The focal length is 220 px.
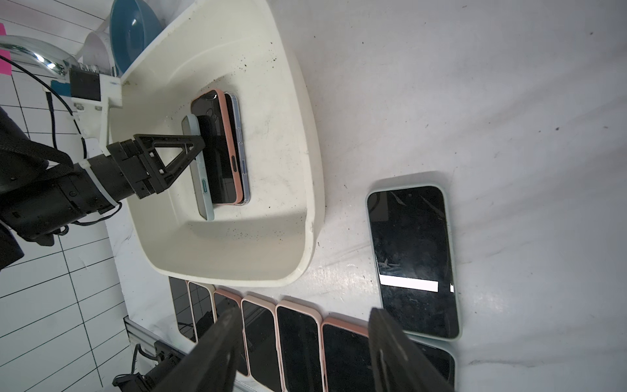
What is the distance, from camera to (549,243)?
174 mm

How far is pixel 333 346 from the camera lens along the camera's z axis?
0.286 meters

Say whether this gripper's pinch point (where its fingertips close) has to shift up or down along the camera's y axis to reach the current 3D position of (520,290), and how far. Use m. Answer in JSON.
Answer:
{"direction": "down", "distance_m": 0.025}

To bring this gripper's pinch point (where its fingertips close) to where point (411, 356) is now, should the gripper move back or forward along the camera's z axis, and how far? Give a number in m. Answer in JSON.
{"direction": "back", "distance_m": 0.026}

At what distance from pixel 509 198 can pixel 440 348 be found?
0.152m

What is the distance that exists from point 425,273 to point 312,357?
0.648 ft

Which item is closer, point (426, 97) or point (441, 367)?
point (426, 97)

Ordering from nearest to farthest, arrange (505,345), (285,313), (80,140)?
(505,345)
(285,313)
(80,140)

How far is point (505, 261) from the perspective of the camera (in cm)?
19.1

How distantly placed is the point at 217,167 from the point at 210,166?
1.7 cm

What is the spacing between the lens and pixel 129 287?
636 mm

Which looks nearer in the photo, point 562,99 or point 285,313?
point 562,99

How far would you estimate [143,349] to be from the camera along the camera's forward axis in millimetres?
652

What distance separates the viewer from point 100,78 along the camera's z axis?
256mm

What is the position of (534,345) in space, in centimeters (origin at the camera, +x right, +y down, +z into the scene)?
(19.8, 12.1, 19.0)

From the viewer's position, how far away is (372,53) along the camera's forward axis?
216 millimetres

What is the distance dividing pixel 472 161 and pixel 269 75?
0.240 m

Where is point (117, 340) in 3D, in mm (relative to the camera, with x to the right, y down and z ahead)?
(-601, 430, 700)

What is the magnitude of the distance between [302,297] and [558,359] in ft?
0.828

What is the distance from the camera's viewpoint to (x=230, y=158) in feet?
1.011

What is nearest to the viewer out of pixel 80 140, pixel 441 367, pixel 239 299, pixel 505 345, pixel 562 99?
pixel 562 99

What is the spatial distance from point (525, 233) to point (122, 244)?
2.705 ft

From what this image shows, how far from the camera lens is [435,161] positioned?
0.673 feet

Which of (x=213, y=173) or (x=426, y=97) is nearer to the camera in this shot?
(x=426, y=97)

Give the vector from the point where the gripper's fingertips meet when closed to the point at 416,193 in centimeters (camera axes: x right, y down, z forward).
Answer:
(10.6, -5.3, 11.5)

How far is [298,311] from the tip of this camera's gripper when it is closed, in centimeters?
23.4

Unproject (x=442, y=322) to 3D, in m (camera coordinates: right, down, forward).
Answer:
(0.137, 0.118, 0.220)
